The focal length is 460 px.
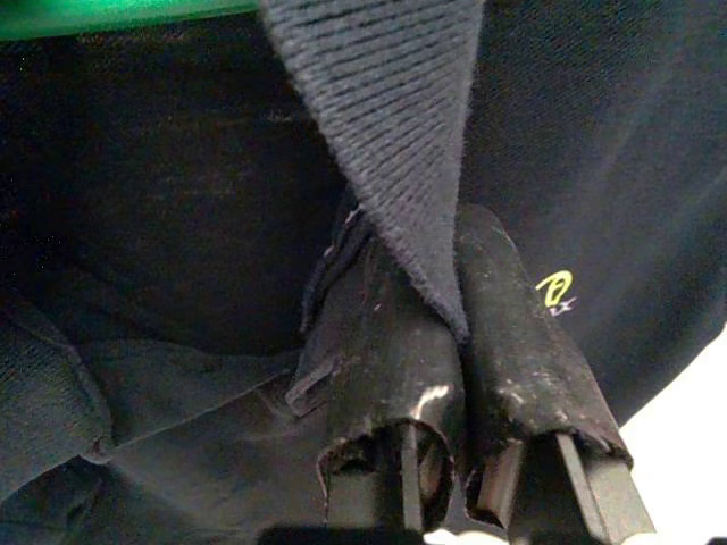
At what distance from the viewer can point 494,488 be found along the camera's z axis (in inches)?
2.25

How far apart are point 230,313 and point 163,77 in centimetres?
7.4

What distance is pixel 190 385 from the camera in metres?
0.148

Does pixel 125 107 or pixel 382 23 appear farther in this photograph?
pixel 125 107

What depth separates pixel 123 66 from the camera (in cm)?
10.0

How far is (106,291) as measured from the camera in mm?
135

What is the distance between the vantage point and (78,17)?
0.079 m

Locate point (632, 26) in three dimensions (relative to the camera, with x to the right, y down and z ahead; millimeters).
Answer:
(57, -51, 97)

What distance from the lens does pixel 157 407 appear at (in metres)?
0.143

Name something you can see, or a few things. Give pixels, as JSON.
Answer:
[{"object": "small yellow logo", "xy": [553, 293]}]

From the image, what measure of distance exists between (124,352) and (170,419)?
25 millimetres

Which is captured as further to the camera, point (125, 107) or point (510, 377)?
point (125, 107)

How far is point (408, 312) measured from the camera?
0.060m

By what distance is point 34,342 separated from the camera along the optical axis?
4.72 inches

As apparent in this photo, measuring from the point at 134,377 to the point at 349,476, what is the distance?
110 millimetres

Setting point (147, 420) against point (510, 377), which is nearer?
point (510, 377)

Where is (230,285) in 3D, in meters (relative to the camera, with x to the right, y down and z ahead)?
(-0.042, 0.006, 0.143)

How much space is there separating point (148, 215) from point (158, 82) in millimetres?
37
